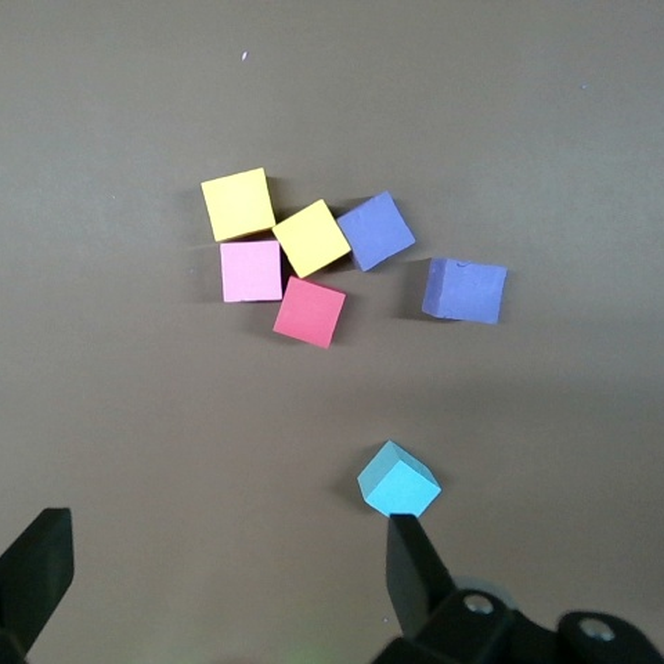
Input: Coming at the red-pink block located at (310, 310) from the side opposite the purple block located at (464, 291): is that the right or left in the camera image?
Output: Left
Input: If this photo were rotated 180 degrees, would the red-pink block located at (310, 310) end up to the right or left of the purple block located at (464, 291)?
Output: Right
